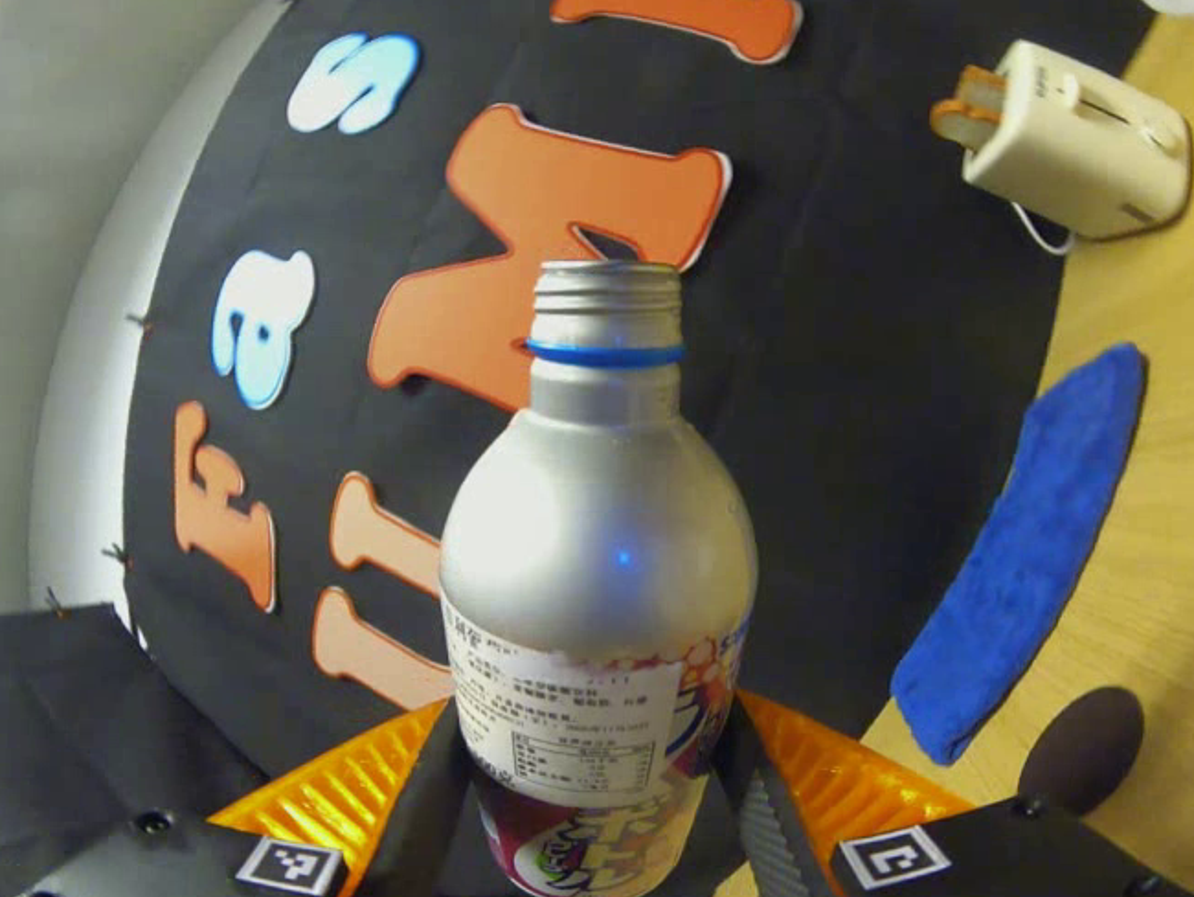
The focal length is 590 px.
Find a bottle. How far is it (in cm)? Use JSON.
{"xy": [599, 552], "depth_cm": 8.1}
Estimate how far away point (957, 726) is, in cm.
26.4
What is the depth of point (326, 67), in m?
0.615
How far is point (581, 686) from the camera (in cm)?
8.3
